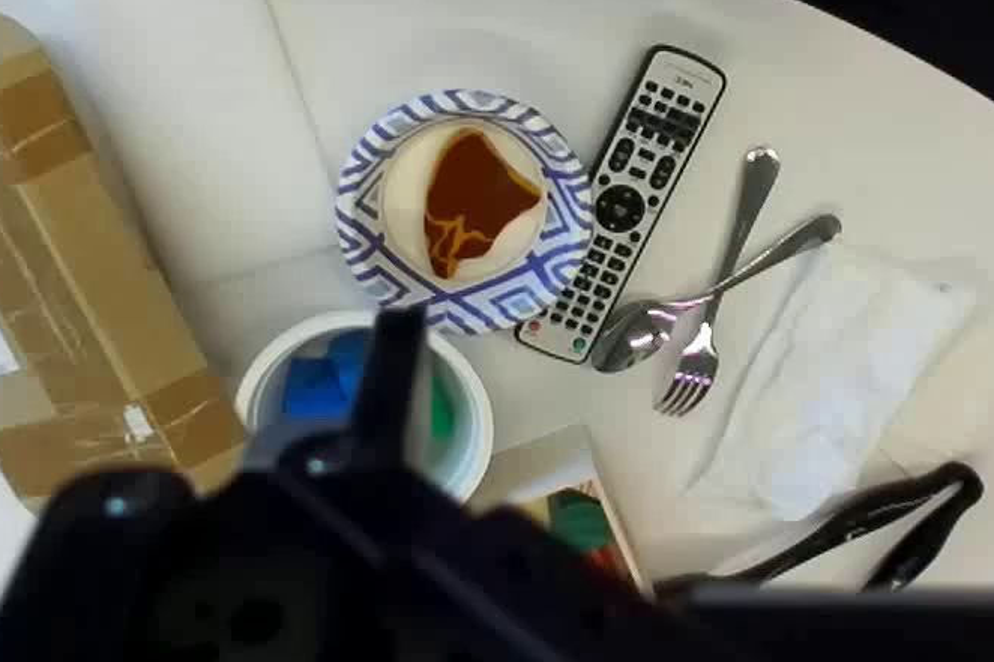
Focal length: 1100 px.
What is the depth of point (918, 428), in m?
0.755
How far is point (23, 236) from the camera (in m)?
0.589
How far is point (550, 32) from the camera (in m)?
0.648
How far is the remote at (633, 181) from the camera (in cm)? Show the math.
True size ~ 20.9 cm
Edge pixels: (550, 354), (694, 55)
Size in the image = sqrt((694 - 550)**2 + (354 - 55)**2) = 332 px
Depth = focal length * true size / size in the image = 1100 * 20.9 / 332 = 69.2 cm
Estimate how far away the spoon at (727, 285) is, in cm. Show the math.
True size ~ 17.6 cm
Edge pixels: (590, 354), (838, 230)
Size in the image = sqrt((838 - 590)**2 + (354 - 230)**2) = 277 px
Depth = focal length * true size / size in the image = 1100 * 17.6 / 277 = 69.9 cm
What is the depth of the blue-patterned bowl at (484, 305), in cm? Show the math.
True size ~ 15.0 cm
Edge pixels: (345, 162), (582, 255)
Size in the image = sqrt((582 - 345)**2 + (255 - 162)**2) = 255 px
Depth = focal length * true size / size in the image = 1100 * 15.0 / 255 = 64.7 cm
